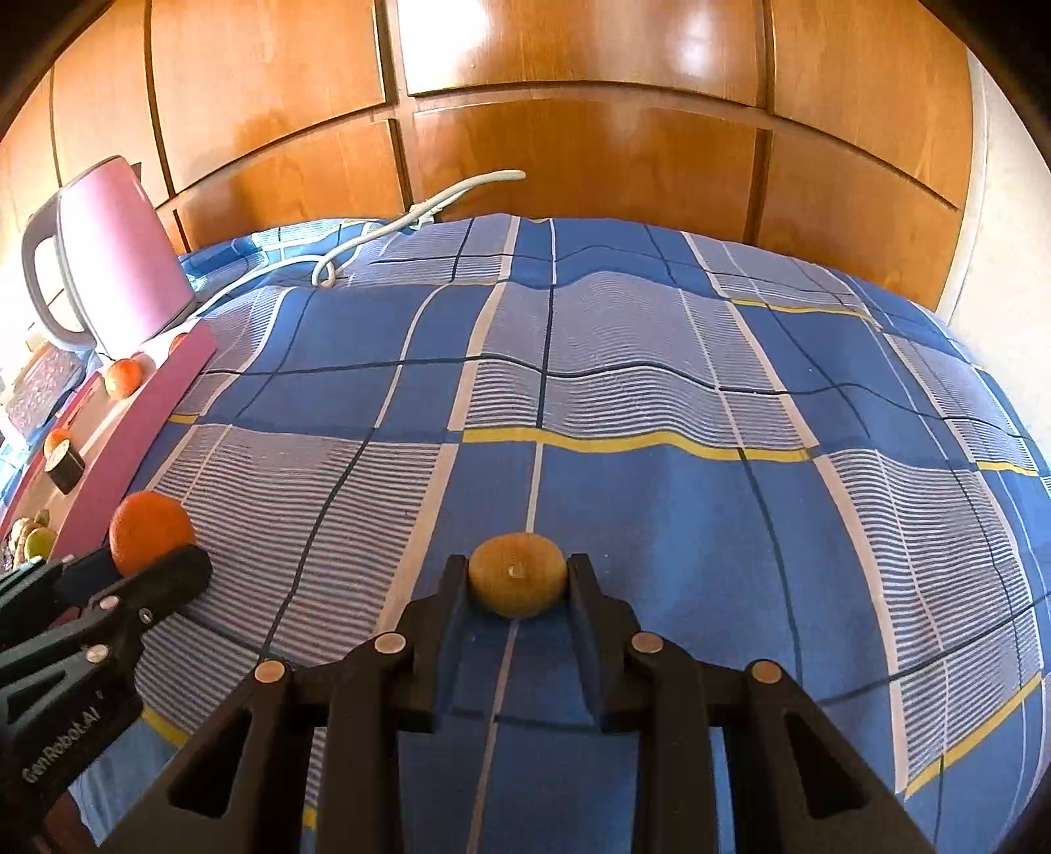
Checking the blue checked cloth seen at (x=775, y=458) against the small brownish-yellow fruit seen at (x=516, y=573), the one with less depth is the small brownish-yellow fruit.
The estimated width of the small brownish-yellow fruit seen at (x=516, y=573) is 3 centimeters.
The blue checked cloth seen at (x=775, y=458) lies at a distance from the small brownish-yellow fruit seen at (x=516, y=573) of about 13 centimeters.
